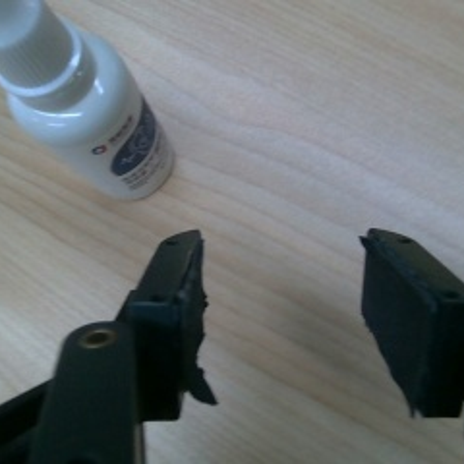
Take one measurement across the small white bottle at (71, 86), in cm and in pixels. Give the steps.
Actual span ≈ 2.9 cm
Opposite edges: (15, 120), (120, 58)
Apparent span = √((120 − 15)² + (120 − 58)²) = 122 px
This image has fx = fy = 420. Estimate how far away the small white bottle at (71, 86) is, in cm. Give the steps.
Distance = focal length × actual span / apparent span = 420 × 2.9 / 122 = 10.0 cm
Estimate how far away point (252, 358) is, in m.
0.13
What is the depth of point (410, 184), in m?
0.14
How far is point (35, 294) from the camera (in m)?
0.14
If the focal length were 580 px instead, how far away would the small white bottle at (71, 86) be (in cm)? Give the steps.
Distance = focal length × actual span / apparent span = 580 × 2.9 / 122 = 13.8 cm
